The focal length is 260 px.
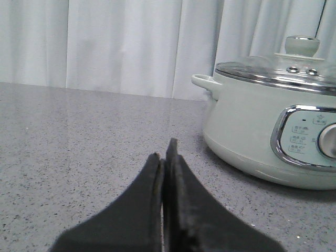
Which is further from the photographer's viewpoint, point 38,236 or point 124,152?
point 124,152

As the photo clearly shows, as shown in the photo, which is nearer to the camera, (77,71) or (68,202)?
(68,202)

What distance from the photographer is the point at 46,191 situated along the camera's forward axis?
0.281m

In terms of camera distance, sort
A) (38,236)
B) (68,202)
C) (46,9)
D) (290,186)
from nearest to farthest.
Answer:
(38,236), (68,202), (290,186), (46,9)

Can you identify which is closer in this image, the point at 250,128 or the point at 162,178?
the point at 162,178

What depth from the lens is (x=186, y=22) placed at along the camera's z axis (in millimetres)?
719

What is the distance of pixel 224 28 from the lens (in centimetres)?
72.6

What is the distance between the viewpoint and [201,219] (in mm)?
68

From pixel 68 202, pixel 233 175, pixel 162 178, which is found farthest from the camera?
pixel 233 175

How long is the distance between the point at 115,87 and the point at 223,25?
1.181 feet

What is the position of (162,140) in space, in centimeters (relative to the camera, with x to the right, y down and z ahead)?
(-1.1, 4.7, 45.3)

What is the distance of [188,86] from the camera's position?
30.84 inches

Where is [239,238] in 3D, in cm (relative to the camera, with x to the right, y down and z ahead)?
(1.6, 2.8, 5.8)

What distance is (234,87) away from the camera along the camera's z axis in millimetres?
337

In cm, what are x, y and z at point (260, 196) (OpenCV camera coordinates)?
(11.1, 9.9, 31.4)

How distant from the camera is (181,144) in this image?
0.446 meters

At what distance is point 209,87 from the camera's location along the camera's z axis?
365mm

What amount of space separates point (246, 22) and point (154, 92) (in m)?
0.333

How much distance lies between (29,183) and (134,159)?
0.135 metres

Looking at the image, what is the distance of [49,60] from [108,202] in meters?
0.587

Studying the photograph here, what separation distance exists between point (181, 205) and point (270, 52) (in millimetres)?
787

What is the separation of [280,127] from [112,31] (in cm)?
56.6

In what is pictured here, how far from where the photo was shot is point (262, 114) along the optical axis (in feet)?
1.023
